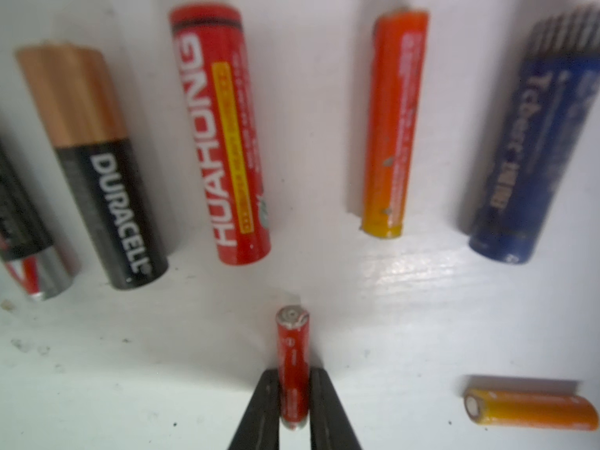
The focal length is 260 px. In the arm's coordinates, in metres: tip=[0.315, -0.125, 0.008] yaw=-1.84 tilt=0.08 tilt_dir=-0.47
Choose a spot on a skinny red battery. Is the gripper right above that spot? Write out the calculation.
Skinny red battery: pixel (292, 355)
Going straight down, the gripper lands at: (298, 382)
Offset right in the picture ≈ -0.001 m
Offset up in the picture ≈ 0.019 m
Picture right, in the arm's axes = (cos(yaw), sin(yaw)) = (cos(-1.84), sin(-1.84)) = (-0.266, -0.964)
Picture up, in the arm's axes = (-sin(yaw), cos(yaw)) = (0.964, -0.266)
Move = offset right * picture right + offset up * picture up = -0.001 * (-0.266, -0.964) + 0.019 * (0.964, -0.266) = (0.019, -0.004) m
Target = tip + move = (0.315, -0.125) + (0.019, -0.004) = (0.334, -0.129) m
Length of the move = sqrt(0.019^2 + (-0.004)^2) = 0.019 m
Lined up (within 0.02 m)? 0.019 < 0.02, so yes
